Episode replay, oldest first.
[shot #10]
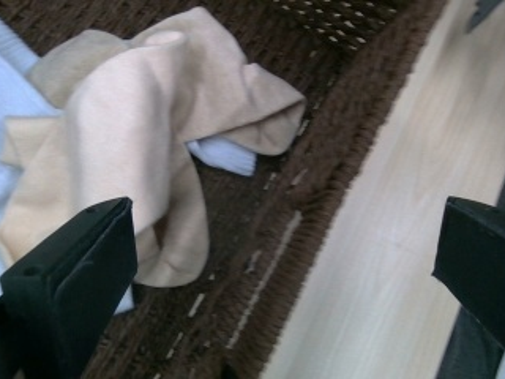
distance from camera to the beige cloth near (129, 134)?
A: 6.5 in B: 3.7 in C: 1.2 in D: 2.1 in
A
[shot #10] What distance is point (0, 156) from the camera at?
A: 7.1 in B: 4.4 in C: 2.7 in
A
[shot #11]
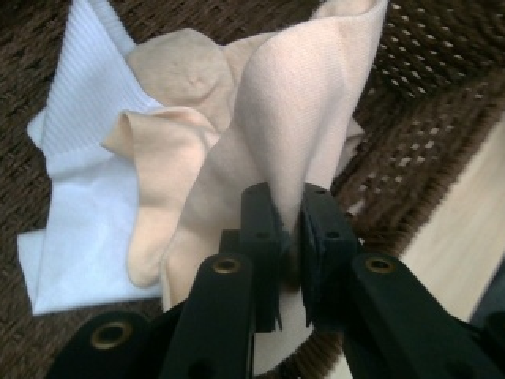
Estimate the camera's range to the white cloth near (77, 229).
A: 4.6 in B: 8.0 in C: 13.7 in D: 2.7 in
B
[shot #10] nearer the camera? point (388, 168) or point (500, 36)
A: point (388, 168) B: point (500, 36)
A
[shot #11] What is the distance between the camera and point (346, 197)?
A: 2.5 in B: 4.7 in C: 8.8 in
C
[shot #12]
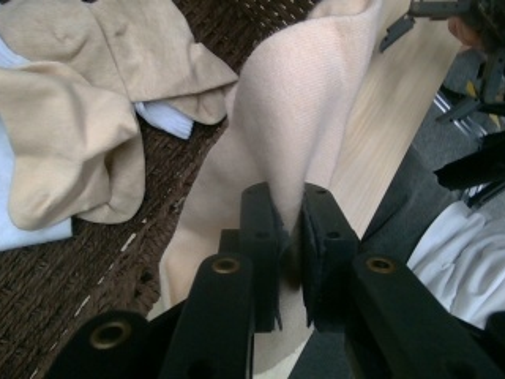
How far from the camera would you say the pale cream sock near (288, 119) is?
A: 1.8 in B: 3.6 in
B
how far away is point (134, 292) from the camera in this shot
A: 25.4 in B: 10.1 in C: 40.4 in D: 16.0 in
B
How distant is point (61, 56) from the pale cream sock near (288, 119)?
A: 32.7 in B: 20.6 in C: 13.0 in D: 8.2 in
D
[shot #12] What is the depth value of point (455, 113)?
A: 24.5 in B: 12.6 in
B
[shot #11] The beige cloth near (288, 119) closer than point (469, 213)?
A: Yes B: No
A
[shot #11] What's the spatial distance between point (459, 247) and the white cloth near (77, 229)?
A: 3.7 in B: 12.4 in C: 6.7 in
B
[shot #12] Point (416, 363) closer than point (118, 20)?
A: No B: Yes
B
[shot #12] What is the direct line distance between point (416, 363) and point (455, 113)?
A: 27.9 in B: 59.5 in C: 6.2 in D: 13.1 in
D
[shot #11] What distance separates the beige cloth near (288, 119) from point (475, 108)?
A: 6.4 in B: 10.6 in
A
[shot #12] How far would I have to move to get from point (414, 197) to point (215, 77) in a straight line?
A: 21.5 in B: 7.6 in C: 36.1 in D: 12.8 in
D
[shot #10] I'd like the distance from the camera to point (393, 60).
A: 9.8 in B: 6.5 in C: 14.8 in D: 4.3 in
B
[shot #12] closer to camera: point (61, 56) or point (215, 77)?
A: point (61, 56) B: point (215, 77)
A
